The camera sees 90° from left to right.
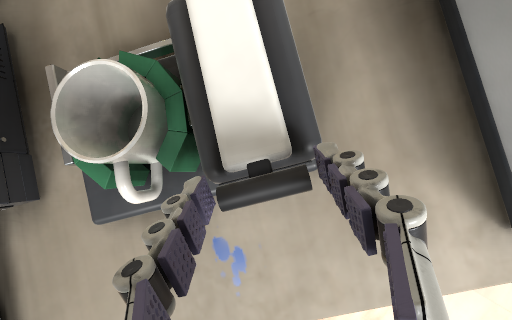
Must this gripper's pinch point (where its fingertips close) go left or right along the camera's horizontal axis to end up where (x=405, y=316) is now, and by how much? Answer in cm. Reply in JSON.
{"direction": "right", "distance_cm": 2.8}

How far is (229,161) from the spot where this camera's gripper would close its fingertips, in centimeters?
2.7

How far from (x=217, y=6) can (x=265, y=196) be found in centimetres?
13.1

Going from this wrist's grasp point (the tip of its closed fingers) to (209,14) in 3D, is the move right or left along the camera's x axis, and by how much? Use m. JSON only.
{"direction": "left", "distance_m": 0.035}

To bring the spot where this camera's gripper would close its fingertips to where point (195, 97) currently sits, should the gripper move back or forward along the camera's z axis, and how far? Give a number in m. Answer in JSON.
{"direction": "forward", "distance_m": 0.043}

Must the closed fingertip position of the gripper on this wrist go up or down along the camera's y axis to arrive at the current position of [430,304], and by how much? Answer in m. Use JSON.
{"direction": "down", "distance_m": 0.017}

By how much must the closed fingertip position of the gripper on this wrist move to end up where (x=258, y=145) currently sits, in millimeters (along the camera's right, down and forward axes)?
(-2, -25, 8)

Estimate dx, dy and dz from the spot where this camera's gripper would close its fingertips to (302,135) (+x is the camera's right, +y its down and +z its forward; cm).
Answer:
(2.9, -3.4, 3.2)

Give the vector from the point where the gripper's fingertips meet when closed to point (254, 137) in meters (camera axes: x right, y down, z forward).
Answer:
(-0.005, -0.030, 0.009)

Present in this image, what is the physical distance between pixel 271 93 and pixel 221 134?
0.041 m

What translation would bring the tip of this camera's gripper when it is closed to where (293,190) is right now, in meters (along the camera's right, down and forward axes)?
(0.017, 0.001, -0.003)

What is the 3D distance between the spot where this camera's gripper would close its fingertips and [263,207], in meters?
0.157

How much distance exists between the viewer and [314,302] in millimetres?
290

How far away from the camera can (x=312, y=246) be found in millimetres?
293

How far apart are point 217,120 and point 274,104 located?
0.037 metres

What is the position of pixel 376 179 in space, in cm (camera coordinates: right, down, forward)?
(4.8, 0.8, 10.2)

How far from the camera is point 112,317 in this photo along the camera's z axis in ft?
1.040

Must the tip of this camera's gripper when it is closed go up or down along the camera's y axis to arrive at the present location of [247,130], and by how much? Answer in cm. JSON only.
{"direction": "up", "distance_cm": 3.5}

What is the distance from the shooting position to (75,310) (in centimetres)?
32.3

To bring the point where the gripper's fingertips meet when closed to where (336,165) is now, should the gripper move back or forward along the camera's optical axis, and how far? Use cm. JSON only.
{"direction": "back", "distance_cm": 2.1}
